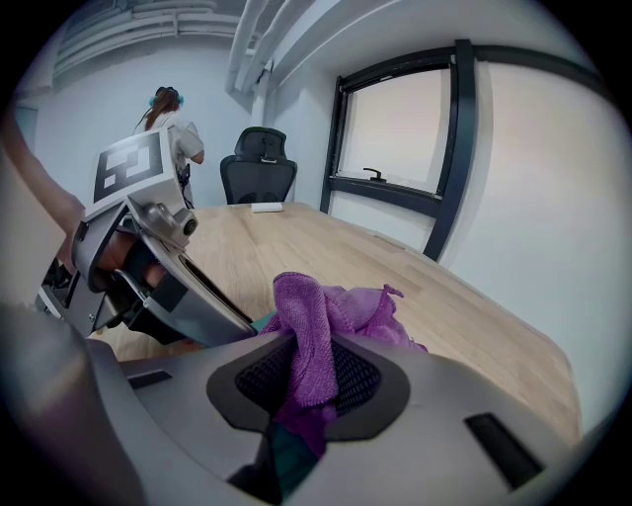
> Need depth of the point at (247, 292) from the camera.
~20.1 centimeters.
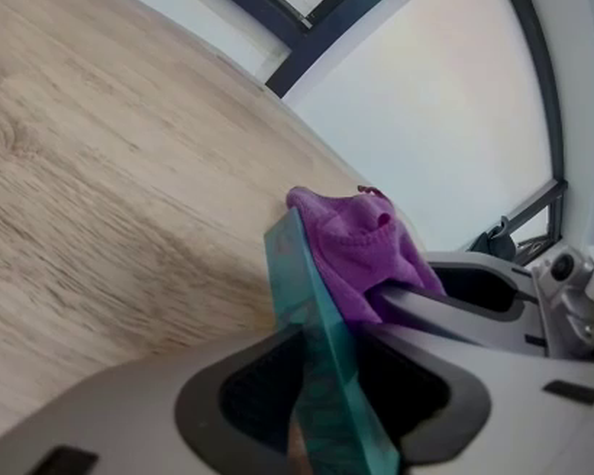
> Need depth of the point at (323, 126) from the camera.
~80.0 centimeters.
